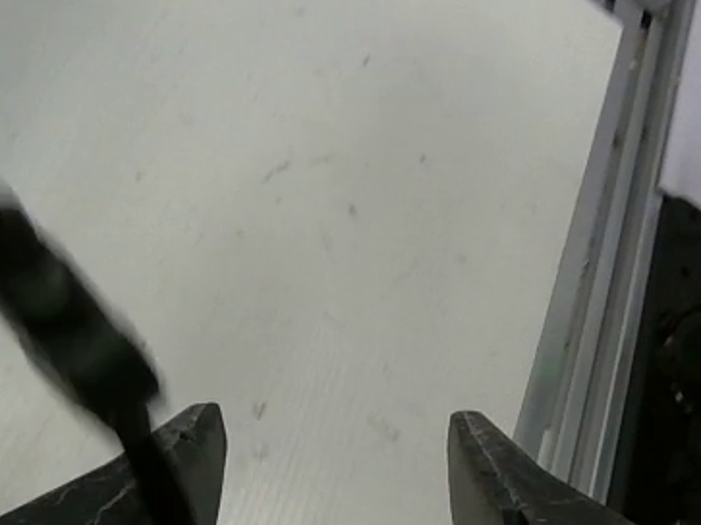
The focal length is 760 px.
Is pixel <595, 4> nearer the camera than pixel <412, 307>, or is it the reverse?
pixel <412, 307>
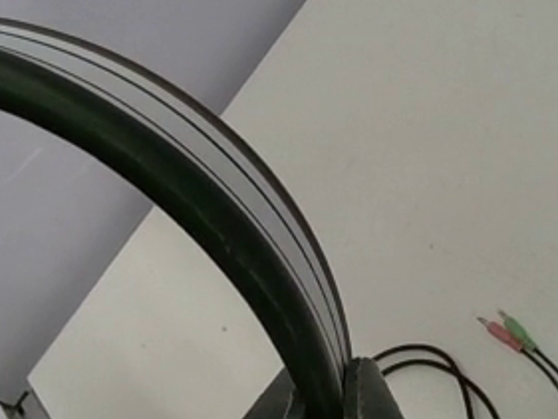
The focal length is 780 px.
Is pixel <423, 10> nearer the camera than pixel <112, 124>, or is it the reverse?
pixel <112, 124>
